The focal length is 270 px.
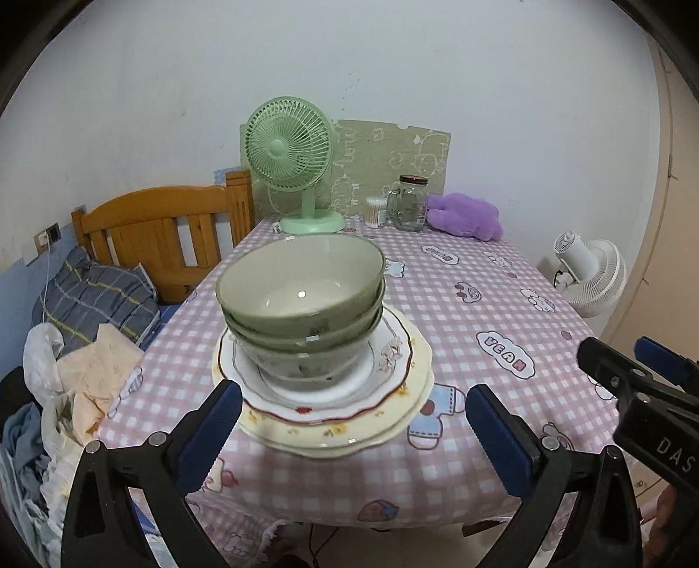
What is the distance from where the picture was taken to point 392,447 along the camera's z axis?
204 mm

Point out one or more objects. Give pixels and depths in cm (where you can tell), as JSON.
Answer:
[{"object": "green fan", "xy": [288, 162], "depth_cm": 46.9}, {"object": "glass jar", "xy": [411, 201]}, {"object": "purple plush toy", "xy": [468, 214], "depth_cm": 63.0}, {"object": "small cotton-swab tub", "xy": [376, 212], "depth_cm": 63.5}]

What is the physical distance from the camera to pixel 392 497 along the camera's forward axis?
16.7 cm

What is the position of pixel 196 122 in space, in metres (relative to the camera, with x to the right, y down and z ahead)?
(-0.462, -0.541, 0.557)

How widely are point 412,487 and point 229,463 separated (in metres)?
0.150

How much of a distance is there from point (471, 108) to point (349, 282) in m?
0.696

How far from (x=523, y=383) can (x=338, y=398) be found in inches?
8.59

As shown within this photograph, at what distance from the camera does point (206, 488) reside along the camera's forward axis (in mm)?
154

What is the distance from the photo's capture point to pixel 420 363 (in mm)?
227

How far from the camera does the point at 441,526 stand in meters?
0.160

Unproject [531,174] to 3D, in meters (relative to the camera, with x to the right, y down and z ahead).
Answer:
(0.555, -0.407, 0.625)

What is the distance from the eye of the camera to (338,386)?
0.748ft

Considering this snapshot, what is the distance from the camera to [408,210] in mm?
624

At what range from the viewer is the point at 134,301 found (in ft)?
2.223

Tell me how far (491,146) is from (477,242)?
30.5cm

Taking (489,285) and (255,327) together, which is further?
(489,285)

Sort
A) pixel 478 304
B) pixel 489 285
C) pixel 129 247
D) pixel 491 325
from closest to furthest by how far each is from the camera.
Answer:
pixel 491 325 → pixel 478 304 → pixel 489 285 → pixel 129 247
